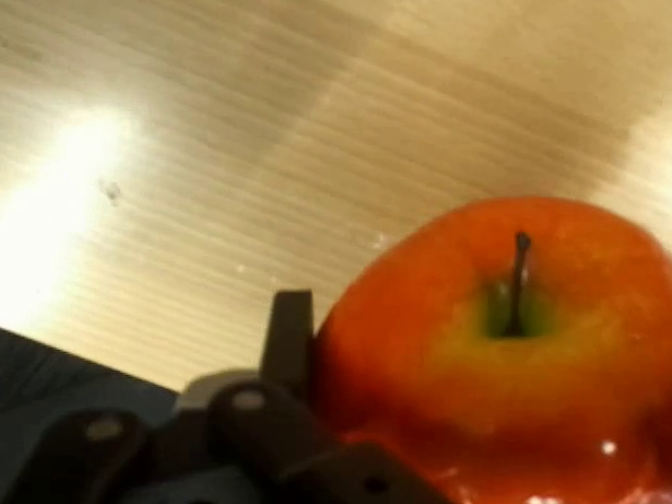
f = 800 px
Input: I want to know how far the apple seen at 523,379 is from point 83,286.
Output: around 0.149 metres
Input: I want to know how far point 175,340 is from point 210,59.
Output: around 0.086 metres
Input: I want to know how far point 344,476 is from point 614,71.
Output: around 0.128 metres
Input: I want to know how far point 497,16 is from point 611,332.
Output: around 0.084 metres
